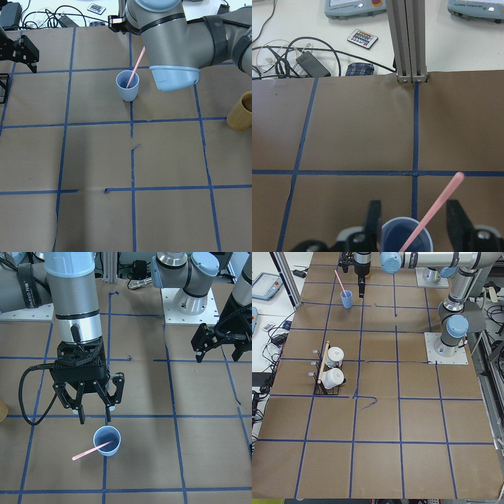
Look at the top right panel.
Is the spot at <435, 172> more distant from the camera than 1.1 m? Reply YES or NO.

NO

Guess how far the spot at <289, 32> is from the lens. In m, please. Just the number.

0.815

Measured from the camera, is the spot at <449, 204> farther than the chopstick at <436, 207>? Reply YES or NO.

NO

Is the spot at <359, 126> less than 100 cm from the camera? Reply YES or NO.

YES

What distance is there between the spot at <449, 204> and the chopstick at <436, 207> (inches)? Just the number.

3.2

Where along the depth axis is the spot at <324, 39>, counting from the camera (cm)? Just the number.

77.2

